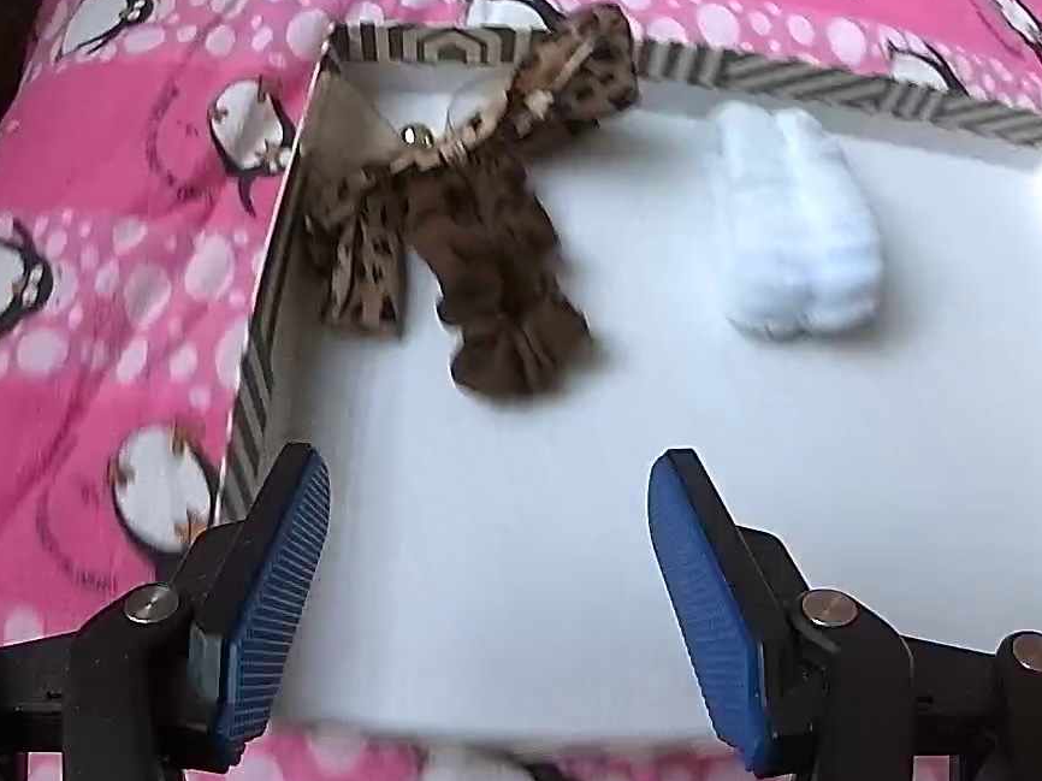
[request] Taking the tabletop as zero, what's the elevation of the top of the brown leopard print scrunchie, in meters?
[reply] 0.043 metres.
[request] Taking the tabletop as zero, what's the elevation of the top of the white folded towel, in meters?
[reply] 0.031 metres.
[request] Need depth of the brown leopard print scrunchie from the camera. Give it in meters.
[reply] 0.229 metres.
